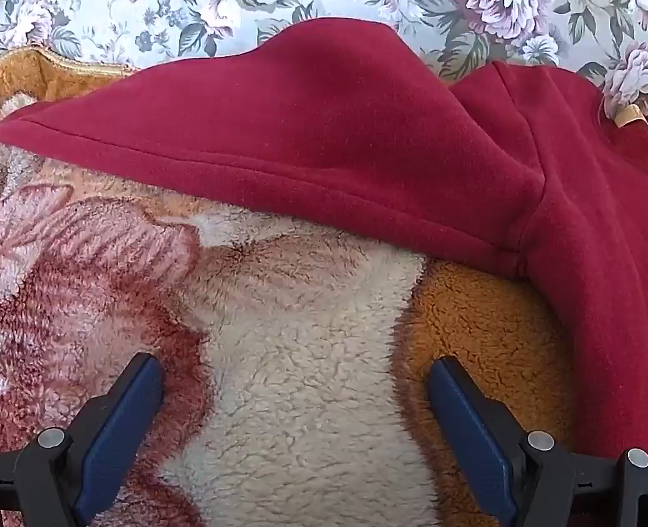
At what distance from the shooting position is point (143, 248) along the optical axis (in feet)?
0.456

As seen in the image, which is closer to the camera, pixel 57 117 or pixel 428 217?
pixel 428 217

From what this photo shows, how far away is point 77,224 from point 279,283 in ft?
0.312

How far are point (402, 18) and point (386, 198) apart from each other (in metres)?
0.191

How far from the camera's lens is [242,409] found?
105 millimetres

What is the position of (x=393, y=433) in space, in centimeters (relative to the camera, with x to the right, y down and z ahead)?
(2.1, 4.8, 10.2)

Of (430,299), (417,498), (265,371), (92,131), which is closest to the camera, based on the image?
(417,498)

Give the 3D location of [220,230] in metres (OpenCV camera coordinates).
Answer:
(-0.041, -0.013, 0.149)

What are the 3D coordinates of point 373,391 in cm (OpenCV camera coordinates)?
(1.5, 3.8, 11.1)

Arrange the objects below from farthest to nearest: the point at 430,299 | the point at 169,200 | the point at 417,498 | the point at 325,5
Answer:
1. the point at 325,5
2. the point at 169,200
3. the point at 430,299
4. the point at 417,498

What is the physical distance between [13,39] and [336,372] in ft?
1.500

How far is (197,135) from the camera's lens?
17.7 cm

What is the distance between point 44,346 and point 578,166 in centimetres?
24.1

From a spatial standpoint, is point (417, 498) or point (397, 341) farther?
point (397, 341)

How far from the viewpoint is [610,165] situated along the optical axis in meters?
0.192

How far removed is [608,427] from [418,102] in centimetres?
14.5

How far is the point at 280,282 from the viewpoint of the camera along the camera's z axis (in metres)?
0.135

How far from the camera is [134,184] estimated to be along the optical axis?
0.551 ft

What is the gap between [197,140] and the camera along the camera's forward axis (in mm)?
175

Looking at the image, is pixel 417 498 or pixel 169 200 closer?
pixel 417 498

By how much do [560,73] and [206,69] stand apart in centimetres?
26.3

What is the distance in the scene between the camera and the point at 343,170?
0.158m

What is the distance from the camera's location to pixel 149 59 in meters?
0.293
